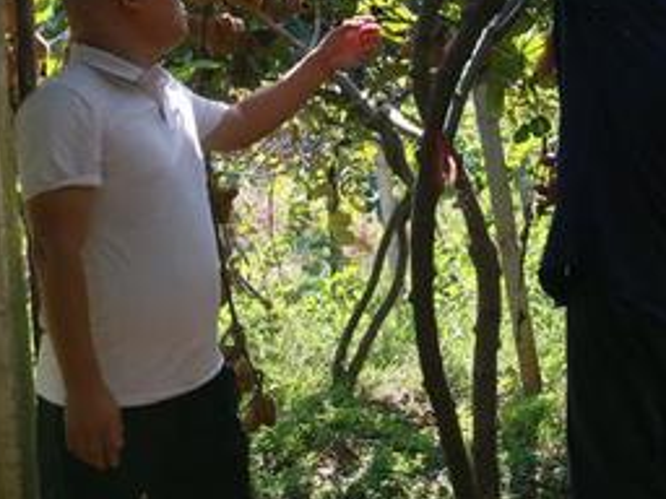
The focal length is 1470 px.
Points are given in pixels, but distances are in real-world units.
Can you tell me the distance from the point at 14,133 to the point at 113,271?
438mm

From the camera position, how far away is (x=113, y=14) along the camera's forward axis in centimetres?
282

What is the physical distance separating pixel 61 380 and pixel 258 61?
6.74 ft

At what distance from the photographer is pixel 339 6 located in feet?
16.9

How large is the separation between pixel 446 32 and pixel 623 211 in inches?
71.9

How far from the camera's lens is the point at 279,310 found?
1014 centimetres

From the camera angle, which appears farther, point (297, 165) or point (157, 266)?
point (297, 165)

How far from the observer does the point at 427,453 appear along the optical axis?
5698 mm

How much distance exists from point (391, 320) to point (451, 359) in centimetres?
136

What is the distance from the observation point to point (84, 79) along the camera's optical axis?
2.73 meters

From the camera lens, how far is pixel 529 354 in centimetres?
674

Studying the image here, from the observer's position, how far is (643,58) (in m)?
2.52

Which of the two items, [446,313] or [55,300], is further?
[446,313]

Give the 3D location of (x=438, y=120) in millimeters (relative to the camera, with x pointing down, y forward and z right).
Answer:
(-247, 2810, 202)

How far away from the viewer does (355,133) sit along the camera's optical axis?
6.93m

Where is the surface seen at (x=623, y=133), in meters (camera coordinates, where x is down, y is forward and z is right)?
(-0.20, 2.58, 0.51)

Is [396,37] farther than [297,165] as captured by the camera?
No

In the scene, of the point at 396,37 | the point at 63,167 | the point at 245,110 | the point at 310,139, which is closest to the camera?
the point at 63,167

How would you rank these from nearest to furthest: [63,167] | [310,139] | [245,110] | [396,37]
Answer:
[63,167] → [245,110] → [396,37] → [310,139]

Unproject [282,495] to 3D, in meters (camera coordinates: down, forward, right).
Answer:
(0.89, 5.35, -0.18)

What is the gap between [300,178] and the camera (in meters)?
11.1

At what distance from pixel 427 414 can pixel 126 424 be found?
158 inches

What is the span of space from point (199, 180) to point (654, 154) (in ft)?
2.95
